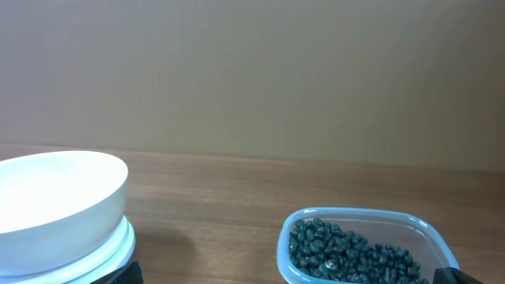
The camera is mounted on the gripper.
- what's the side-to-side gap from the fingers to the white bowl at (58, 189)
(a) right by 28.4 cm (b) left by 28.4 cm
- b
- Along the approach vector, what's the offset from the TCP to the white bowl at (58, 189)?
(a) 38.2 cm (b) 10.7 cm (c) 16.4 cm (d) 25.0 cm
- d
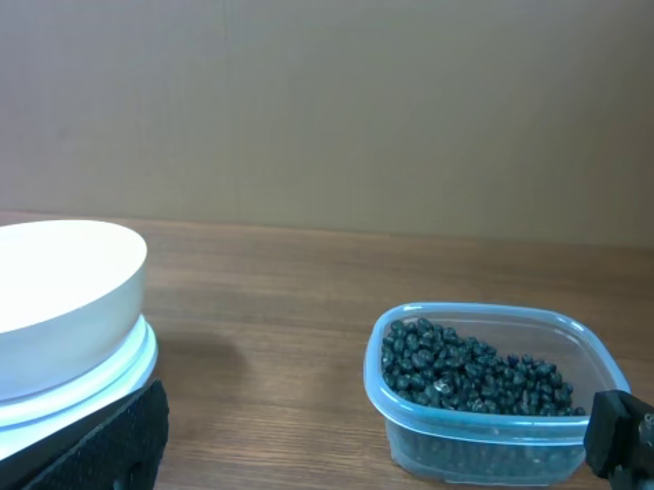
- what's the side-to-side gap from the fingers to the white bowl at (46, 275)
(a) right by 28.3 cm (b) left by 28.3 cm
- b
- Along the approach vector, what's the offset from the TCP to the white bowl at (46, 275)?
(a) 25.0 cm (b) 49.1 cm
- a
